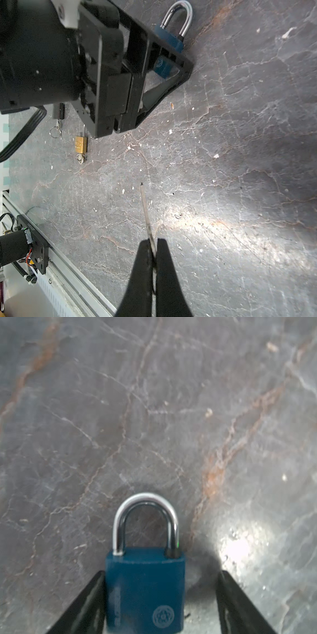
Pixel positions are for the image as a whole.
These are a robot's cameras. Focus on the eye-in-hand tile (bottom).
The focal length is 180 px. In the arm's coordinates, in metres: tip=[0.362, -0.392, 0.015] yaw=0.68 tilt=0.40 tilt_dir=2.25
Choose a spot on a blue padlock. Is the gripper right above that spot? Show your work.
Blue padlock: pixel (144, 592)
Where the gripper would land: (159, 583)
Error right in the image ≈ -0.006 m
Error up in the image ≈ 0.004 m
Image right, in the arm's axes = (cos(yaw), sin(yaw)) = (cos(0.68), sin(0.68)) = (0.778, 0.629)
Image up, in the arm's axes = (-sin(yaw), cos(yaw)) = (-0.629, 0.778)
Move = error right × image right + error up × image up = -0.006 × (0.778, 0.629) + 0.004 × (-0.629, 0.778) = (-0.007, -0.001) m
New position = tip + move = (0.362, -0.392) + (-0.007, -0.001) = (0.355, -0.393) m
Distance to move = √((-0.007)² + (-0.001)²) = 0.007 m
Lined up (within 0.02 m)? 0.007 < 0.02, so yes
